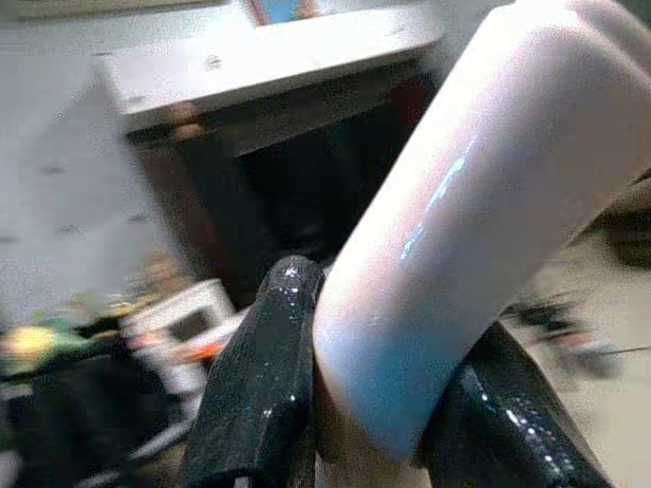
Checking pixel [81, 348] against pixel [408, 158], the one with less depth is pixel [408, 158].
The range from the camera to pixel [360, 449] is 0.066 m.
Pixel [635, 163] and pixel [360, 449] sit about 0.059 m from each other.
